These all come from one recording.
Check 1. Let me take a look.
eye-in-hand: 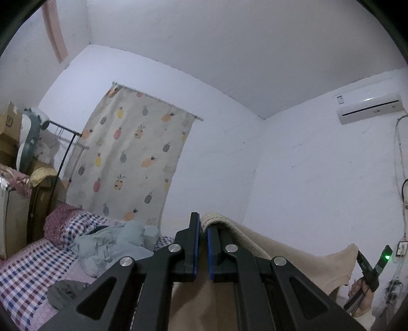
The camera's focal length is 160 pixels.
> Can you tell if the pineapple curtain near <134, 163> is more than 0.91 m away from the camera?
Yes
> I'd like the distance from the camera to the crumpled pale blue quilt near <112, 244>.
Around 0.91 m.
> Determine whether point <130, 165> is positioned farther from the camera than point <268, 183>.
No
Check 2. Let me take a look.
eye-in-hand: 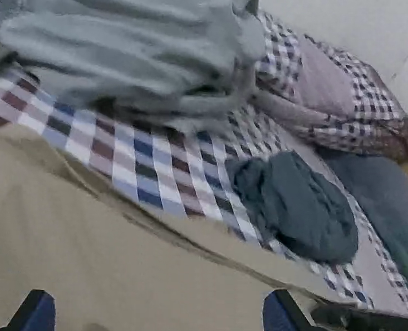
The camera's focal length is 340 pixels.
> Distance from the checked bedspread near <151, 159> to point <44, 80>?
approx 0.15 m
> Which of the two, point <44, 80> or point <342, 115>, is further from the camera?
The more distant is point <342, 115>.
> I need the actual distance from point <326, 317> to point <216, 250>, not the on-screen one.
About 0.14 m apart.
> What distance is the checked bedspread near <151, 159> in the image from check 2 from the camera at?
Roughly 0.38 m.
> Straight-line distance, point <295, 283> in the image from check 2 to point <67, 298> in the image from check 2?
About 0.22 m.
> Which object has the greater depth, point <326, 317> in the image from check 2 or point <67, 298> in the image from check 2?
My answer is point <326, 317> in the image from check 2.
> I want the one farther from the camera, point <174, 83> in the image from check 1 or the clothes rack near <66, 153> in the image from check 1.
It's point <174, 83> in the image from check 1.
